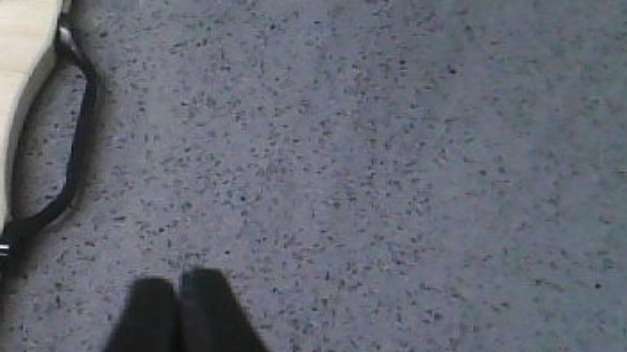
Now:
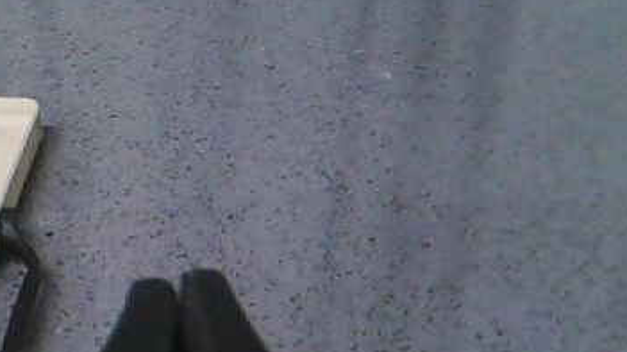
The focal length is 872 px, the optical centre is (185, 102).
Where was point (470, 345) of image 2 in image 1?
[475, 181]
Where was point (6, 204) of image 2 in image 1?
[63, 8]
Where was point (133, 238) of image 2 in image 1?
[180, 46]
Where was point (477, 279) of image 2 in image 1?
[494, 112]
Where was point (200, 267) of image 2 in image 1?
[242, 83]
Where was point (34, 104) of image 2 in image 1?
out of view
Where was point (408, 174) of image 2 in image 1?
out of view
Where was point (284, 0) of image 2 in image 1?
out of view
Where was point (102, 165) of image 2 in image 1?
out of view
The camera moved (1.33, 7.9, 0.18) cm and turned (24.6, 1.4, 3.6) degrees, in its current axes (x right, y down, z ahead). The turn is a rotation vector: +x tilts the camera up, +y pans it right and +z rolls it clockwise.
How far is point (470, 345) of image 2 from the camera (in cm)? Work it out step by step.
Match in image 1: (475, 181)
Lens distortion: small
Without the rotation = (475, 181) rotated by (-24.6, -1.4, -3.6) degrees = (508, 576)
Disparity in y = 576 - 345 = 231 px
Pixels from centre = 576 - 102 = 474 px
Depth = (focal length * move down - pixels from centre * move ahead) / disparity = (872 * 7.9 - 474 * 0.18) / 231 = (6888.8 - 85.32) / 231 = 6803.48 / 231 = 29.5 cm
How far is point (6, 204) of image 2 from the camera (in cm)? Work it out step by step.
Match in image 1: (63, 8)
Lens distortion: small
Without the rotation = (63, 8) rotated by (-24.6, -1.4, -3.6) degrees = (41, 402)
Disparity in y = 402 - 204 = 198 px
Pixels from centre = 402 - 102 = 300 px
Depth = (focal length * move down - pixels from centre * move ahead) / disparity = (872 * 7.9 - 300 * 0.18) / 198 = (6888.8 - 54) / 198 = 6834.8 / 198 = 34.5 cm
